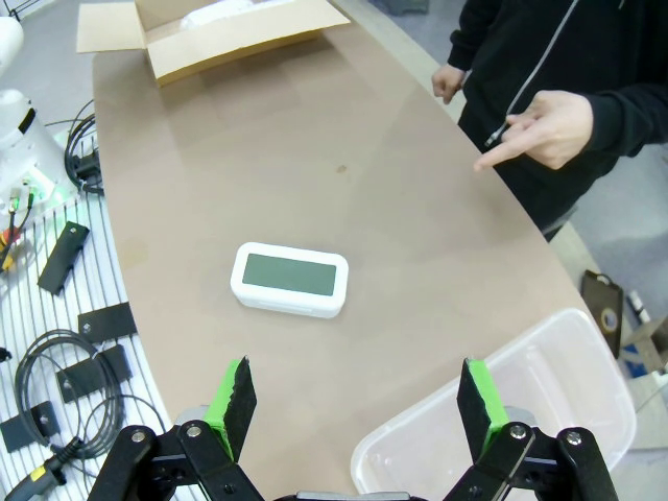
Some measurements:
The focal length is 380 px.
Relative to the camera, the spot at x=280, y=487 sits at a depth of 38.4 cm.
Relative to the camera, the spot at x=480, y=38 sits at a depth of 65.0 cm.
Relative to the camera, the spot at x=433, y=27 sits at a depth of 220.8 cm.
Relative to the camera, the spot at x=366, y=374 sits at a depth of 44.7 cm.
Relative to the camera, the spot at x=549, y=62 sits at a depth of 48.5 cm.
